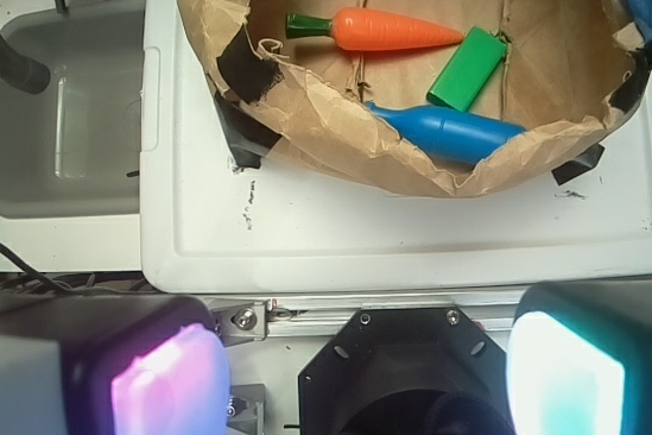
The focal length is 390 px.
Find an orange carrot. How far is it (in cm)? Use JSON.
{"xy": [391, 30], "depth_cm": 27.1}
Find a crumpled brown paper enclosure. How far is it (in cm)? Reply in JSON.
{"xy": [339, 134], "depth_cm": 17.1}
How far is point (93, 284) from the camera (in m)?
0.33
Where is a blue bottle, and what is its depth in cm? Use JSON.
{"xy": [455, 132], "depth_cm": 25.9}
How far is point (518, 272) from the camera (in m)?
0.28
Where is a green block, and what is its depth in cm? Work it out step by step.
Location: (467, 68)
Opposite edges: (444, 106), (493, 34)
Size in pixels = √((493 − 444)² + (106 − 34)²) = 87 px
Real size ≈ 6.4 cm
Distance from the camera = focal length × real size ÷ size in pixels = 390 × 6.4 ÷ 87 = 28.7 cm
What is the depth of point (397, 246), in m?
0.29
